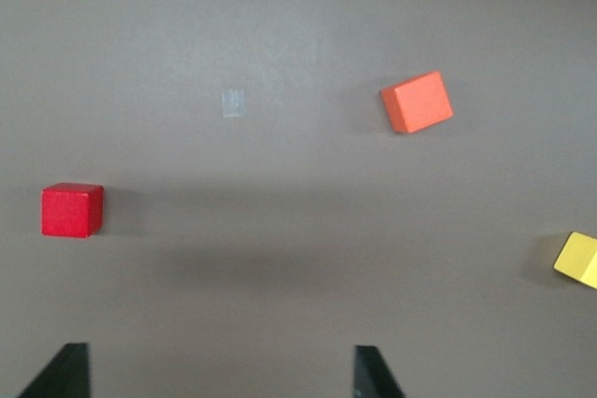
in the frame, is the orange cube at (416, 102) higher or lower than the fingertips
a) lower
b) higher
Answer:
b
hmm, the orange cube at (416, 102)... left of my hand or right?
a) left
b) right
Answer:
b
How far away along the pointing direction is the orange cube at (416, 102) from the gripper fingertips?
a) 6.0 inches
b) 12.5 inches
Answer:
b
